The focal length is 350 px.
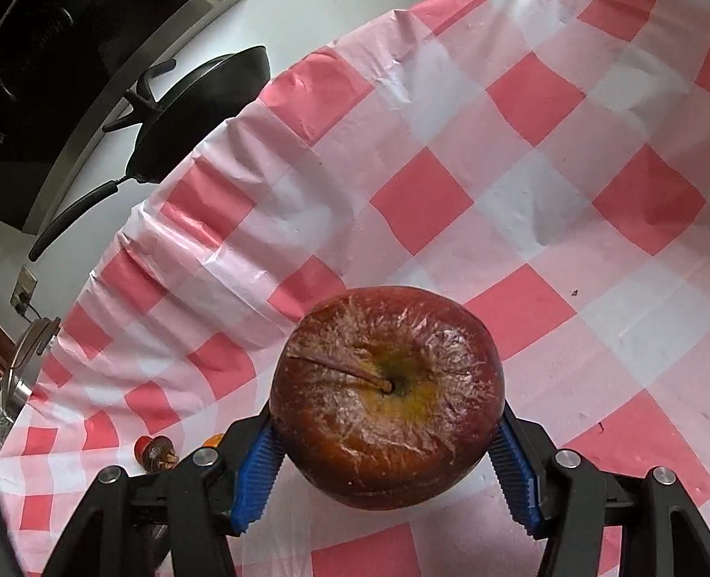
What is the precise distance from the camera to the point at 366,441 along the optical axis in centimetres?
7.8

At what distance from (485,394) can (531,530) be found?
0.124 ft

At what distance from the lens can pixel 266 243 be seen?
25.0 cm

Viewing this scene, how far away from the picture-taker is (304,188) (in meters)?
0.229

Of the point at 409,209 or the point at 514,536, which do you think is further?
the point at 409,209

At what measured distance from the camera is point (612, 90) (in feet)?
0.490

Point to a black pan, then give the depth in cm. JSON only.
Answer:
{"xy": [197, 106], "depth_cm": 39.1}

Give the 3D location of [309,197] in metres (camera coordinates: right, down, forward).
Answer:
(-0.031, -0.062, 0.234)

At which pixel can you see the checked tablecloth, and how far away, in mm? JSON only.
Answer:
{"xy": [583, 197], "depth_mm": 174}

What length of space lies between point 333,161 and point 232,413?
0.722ft

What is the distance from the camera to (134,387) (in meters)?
0.311

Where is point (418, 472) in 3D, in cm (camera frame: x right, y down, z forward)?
(1.4, 4.4, 7.5)

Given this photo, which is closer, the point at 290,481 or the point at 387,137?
the point at 290,481

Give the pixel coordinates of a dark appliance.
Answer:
[33, 50]

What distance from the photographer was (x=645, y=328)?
11.5cm

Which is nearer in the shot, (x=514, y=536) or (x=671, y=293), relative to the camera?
(x=514, y=536)

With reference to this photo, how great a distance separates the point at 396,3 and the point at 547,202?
2.557 feet

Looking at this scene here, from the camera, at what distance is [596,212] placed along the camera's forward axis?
169 mm

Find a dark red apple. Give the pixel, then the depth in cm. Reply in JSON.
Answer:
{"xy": [388, 396], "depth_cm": 8.5}

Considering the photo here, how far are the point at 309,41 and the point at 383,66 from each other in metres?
0.657

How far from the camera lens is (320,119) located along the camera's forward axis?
0.670 ft
